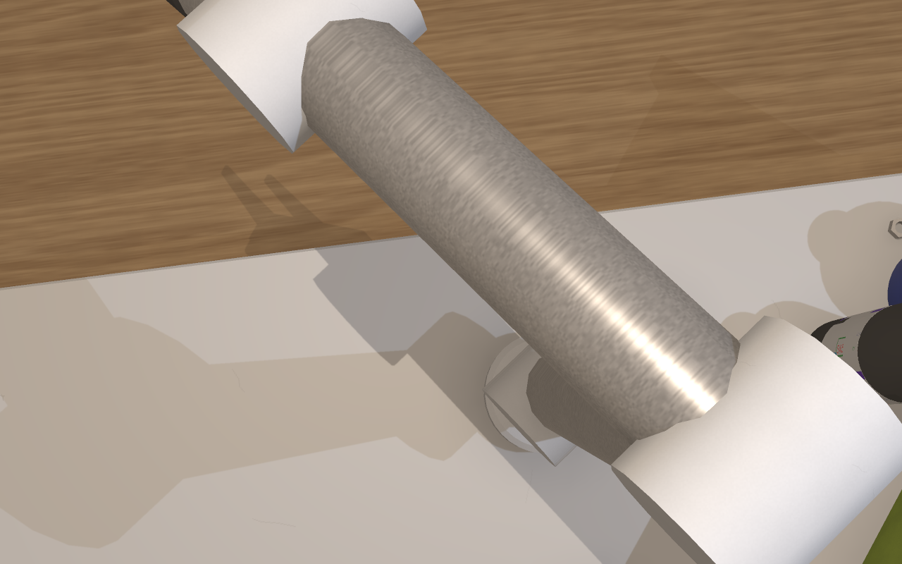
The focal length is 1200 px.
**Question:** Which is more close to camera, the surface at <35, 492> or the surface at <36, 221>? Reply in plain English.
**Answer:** The surface at <35, 492>, it seems.

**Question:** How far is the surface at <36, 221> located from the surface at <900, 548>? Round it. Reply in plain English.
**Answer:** Straight line: 48 inches.

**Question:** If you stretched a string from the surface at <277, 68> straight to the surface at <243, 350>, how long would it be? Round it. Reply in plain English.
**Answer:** Just about 18 inches.

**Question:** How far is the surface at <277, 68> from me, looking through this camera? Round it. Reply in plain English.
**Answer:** Close to 16 inches.

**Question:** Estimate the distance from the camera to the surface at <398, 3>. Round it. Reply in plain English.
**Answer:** I'd say 17 inches.

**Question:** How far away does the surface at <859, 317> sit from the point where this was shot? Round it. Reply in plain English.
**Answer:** 30 inches from the camera.

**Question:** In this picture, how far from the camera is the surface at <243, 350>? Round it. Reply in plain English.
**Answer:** Roughly 33 inches from the viewpoint.

